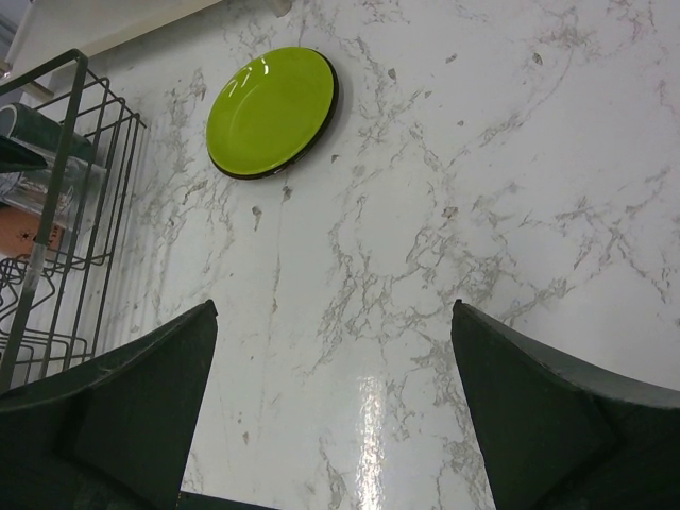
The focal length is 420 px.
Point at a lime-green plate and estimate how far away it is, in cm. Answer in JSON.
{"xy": [272, 111], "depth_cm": 43.8}
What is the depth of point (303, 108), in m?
0.420
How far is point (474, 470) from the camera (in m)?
0.267
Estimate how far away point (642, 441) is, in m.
0.056
